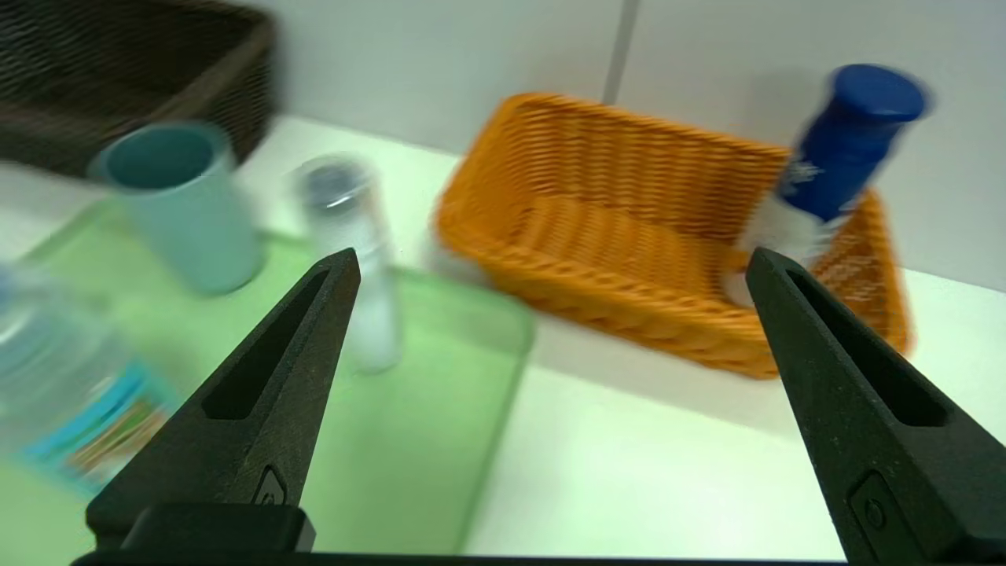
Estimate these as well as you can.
- Is the navy-capped bottle at (878, 99) lost if only the left half of the frame is kept?
- Yes
- To move the navy-capped bottle at (878, 99) onto the spot of the teal-grey cup at (166, 166) by the shortest path, which way does it go in the image, left or right?
- Left
